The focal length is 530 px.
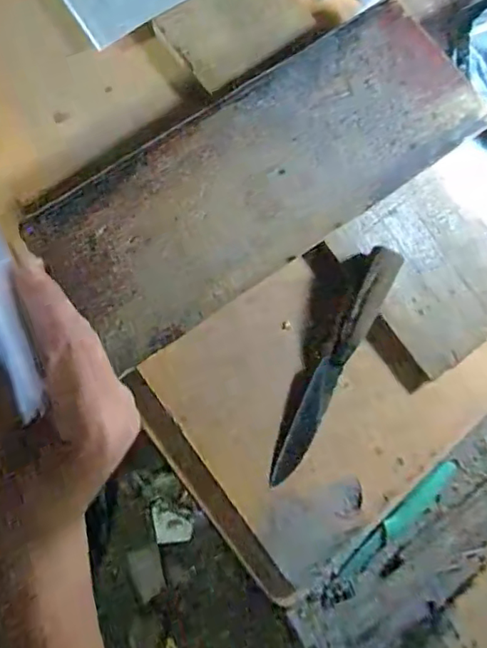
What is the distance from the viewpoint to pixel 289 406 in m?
0.568

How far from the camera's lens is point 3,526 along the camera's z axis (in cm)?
28.3

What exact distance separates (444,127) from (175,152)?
0.280 meters

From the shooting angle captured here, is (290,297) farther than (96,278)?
Yes

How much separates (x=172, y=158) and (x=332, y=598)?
44.8 cm

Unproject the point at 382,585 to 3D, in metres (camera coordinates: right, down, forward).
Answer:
(0.125, 0.234, 0.602)

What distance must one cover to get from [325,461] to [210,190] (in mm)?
283

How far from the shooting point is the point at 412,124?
1.801ft

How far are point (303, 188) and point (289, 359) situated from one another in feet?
0.567

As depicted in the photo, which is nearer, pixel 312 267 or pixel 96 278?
pixel 96 278

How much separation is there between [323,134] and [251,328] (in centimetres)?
21.3

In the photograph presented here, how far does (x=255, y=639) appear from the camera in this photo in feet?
1.759

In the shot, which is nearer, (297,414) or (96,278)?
(96,278)

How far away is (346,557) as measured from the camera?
1.937ft

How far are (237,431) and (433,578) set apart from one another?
0.220m

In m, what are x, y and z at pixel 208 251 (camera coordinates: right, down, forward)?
(-0.035, -0.074, 0.525)

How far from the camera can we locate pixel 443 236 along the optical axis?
23.34 inches

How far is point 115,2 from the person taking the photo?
519mm

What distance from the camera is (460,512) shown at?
62.3cm

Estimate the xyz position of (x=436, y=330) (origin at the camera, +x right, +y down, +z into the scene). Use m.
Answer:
(0.187, -0.002, 0.576)

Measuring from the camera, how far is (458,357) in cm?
58.6
